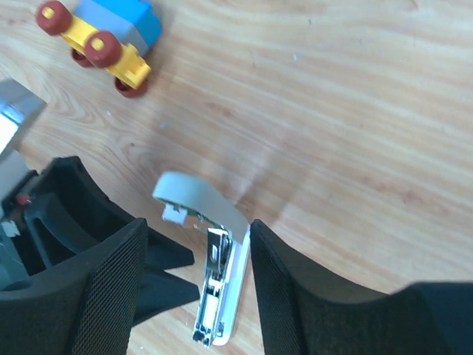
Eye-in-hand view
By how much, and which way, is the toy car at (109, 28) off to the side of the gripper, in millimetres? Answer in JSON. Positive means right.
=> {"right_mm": -79}
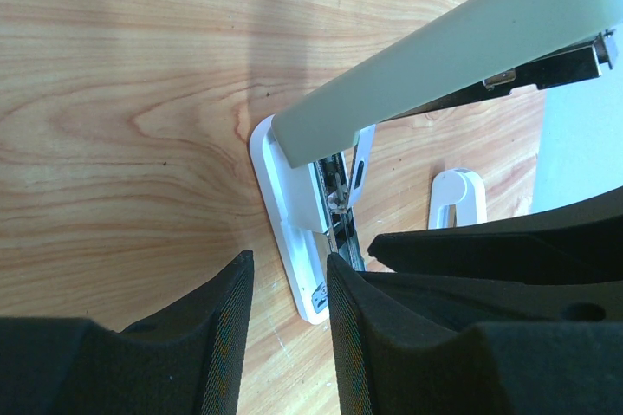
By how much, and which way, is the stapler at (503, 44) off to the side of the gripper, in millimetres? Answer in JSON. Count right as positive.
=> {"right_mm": 45}
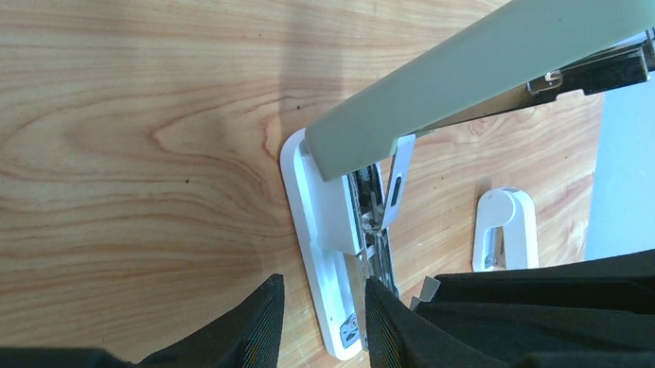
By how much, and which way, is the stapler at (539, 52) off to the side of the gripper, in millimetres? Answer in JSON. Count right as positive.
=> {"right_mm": 43}
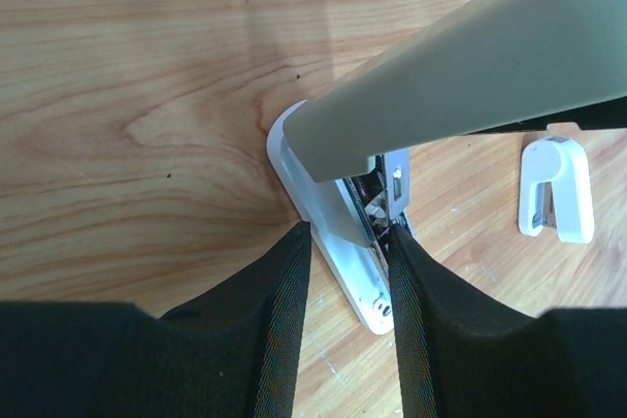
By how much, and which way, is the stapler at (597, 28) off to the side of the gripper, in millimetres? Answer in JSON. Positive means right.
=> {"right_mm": 35}
